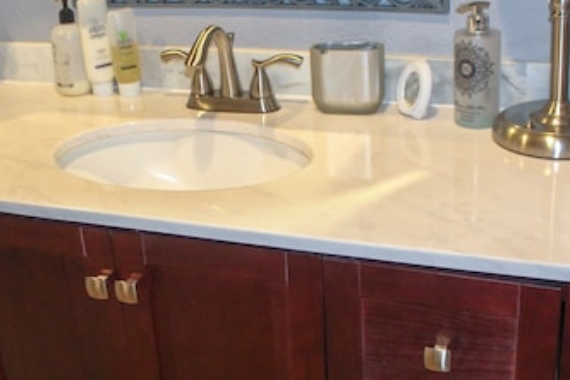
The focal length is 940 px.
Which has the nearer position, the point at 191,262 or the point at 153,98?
the point at 191,262

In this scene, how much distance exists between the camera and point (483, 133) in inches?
53.8

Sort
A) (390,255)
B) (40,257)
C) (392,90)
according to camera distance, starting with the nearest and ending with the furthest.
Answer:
(390,255) < (40,257) < (392,90)

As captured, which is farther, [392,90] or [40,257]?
[392,90]

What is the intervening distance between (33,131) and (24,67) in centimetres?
29

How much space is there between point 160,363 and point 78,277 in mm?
162

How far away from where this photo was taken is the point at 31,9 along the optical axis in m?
1.71

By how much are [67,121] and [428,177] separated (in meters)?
0.63

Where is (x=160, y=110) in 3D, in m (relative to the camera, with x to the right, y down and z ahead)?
(-0.21, -0.13, 1.56)

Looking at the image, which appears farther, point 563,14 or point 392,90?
point 392,90

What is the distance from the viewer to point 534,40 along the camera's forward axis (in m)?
1.42

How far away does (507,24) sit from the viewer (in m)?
1.43

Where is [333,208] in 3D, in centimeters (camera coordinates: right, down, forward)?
(6, 2, 116)

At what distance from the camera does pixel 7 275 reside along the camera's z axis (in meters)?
1.32

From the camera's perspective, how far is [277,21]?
155 centimetres

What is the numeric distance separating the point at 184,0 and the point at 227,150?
280 millimetres

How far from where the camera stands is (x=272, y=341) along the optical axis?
1191mm

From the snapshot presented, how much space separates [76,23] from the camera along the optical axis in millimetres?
1654

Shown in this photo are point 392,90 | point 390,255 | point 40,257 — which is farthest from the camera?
point 392,90

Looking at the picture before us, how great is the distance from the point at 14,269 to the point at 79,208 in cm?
18

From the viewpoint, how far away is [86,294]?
1274 millimetres

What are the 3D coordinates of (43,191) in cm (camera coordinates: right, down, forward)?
(-33, 0, 127)

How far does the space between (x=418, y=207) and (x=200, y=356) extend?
0.35 metres
